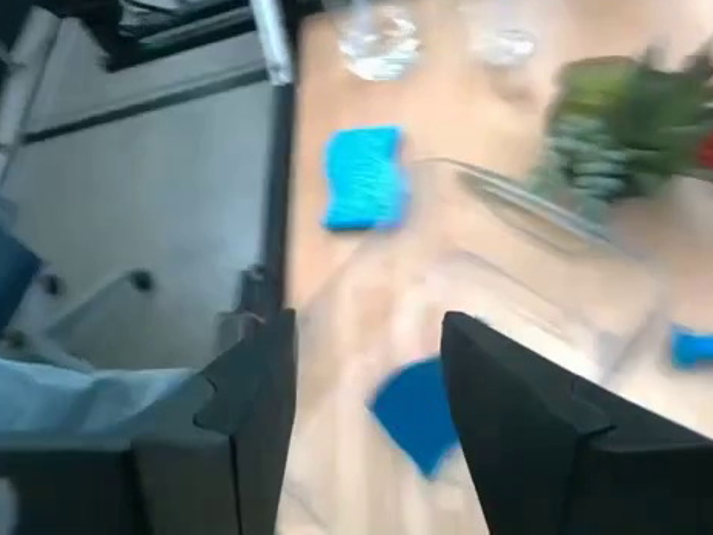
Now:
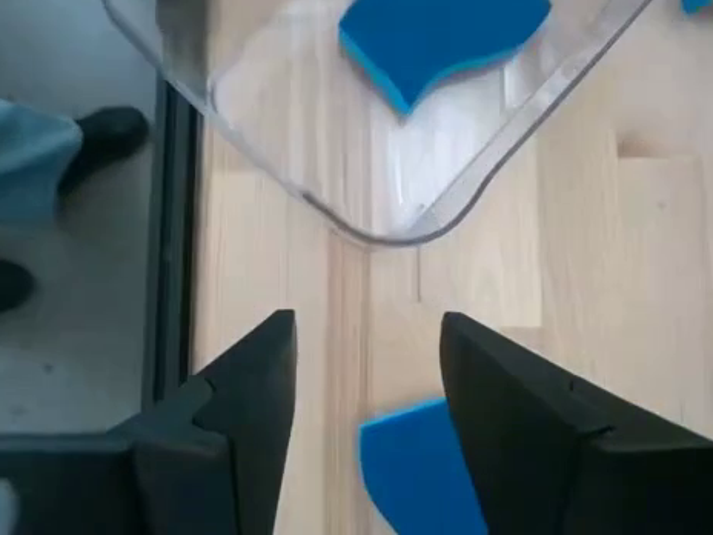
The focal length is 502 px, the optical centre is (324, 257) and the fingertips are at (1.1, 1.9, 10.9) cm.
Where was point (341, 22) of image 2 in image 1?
[371, 408]
